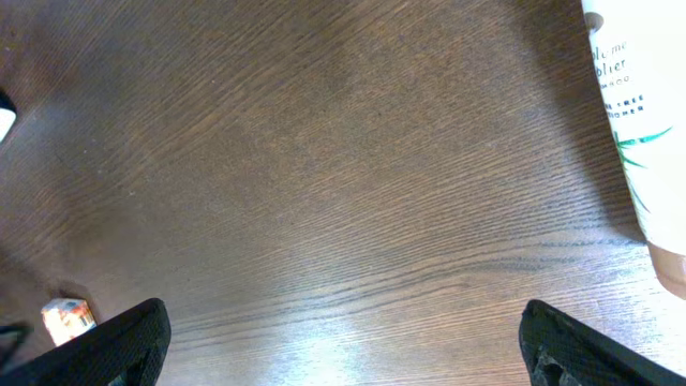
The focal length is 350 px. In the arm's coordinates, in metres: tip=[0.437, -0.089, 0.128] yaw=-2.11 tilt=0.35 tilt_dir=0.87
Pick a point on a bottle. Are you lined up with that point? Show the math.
Bottle: pixel (637, 27)
Spot straight below the gripper: (415, 174)
Offset right in the image ≈ 0.076 m
Offset up in the image ≈ 0.077 m
Image right, in the arm's axes = (cos(yaw), sin(yaw)) = (cos(-2.11), sin(-2.11)) = (-0.513, -0.858)
Image up, in the arm's axes = (-sin(yaw), cos(yaw)) = (0.858, -0.513)
Move = offset right * image right + offset up * image up = 0.076 * (-0.513, -0.858) + 0.077 * (0.858, -0.513) = (0.027, -0.105) m
New position = tip + move = (0.437, -0.089) + (0.027, -0.105) = (0.464, -0.194) m
Distance to move = sqrt(0.027^2 + (-0.105)^2) = 0.108 m
Lined up (within 0.02 m)? 0.108 >= 0.02, so no
